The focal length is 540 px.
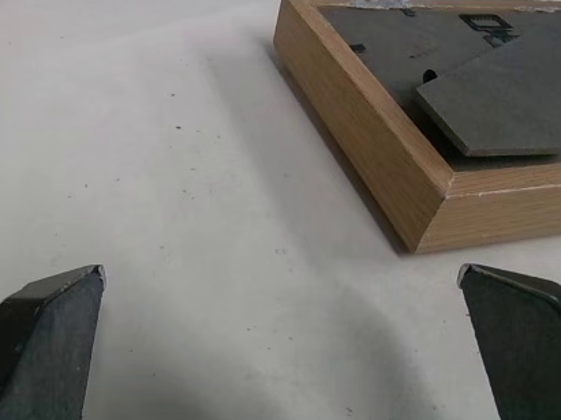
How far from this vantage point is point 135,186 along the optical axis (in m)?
0.149

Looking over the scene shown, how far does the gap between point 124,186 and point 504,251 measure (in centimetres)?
10.9

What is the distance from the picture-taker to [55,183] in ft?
0.470

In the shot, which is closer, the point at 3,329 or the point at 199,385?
the point at 3,329

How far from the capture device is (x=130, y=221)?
13.9cm

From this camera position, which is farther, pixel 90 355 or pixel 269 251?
pixel 269 251

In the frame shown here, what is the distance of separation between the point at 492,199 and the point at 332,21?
0.095 metres

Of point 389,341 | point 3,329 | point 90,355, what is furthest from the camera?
point 389,341

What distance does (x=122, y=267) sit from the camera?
0.418 ft

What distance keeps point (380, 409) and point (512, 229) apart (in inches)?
2.72

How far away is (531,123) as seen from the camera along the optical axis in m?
0.160

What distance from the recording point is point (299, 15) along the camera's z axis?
195 millimetres

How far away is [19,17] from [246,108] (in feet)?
0.339

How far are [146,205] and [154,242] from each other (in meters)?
0.014

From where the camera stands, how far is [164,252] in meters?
0.133

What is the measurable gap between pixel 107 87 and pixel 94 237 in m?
0.071

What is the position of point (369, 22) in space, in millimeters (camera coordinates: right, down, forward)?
(32, -67, 203)

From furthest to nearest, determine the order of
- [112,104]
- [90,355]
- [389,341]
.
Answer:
[112,104], [389,341], [90,355]

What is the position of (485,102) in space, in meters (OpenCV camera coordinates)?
(0.059, -0.031, 0.162)

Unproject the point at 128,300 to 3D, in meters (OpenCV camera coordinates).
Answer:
(-0.035, 0.021, 0.121)

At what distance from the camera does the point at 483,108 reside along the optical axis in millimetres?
160

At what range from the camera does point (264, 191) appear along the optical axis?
0.159 meters
